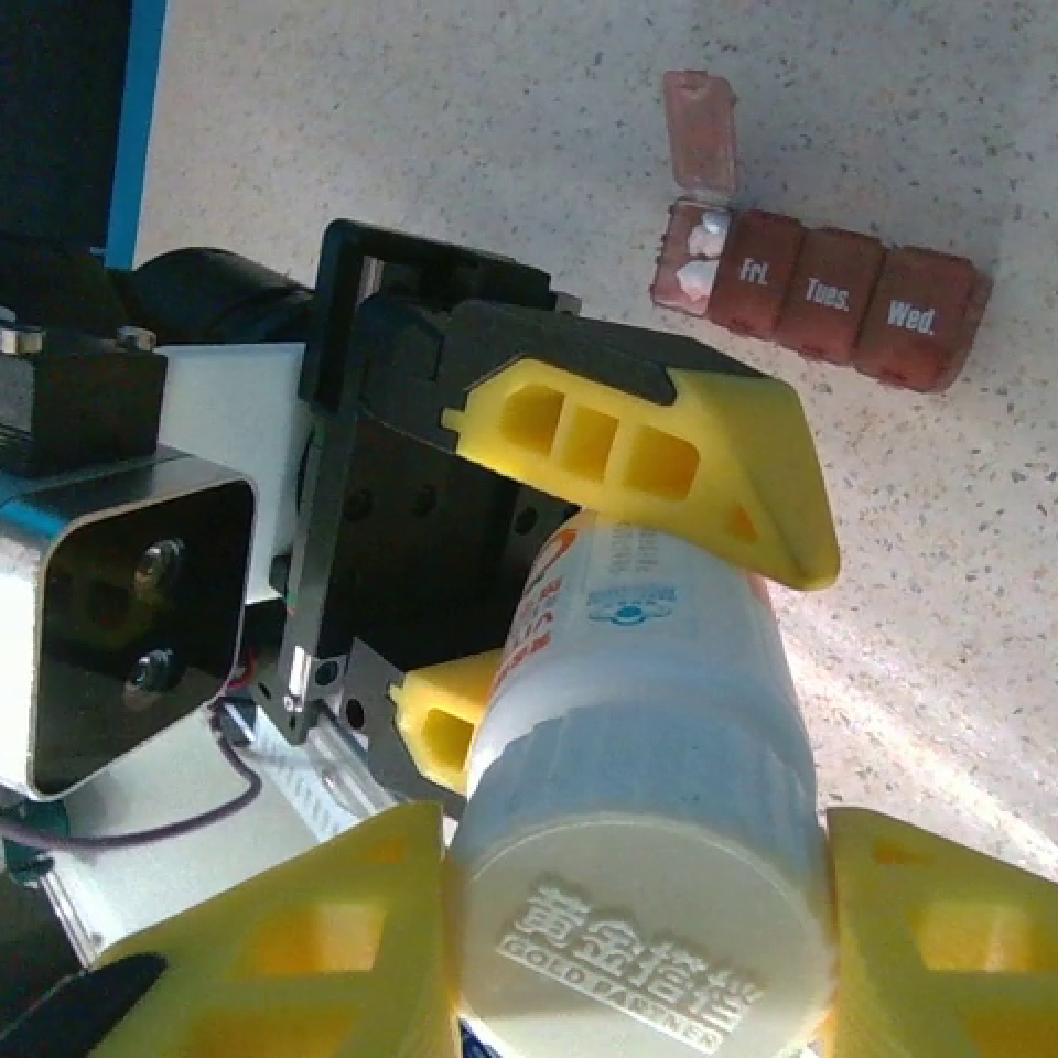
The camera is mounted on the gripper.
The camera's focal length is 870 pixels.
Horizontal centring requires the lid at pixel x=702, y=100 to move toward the left.
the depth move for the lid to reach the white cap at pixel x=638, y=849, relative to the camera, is closer
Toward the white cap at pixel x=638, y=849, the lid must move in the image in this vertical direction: down.
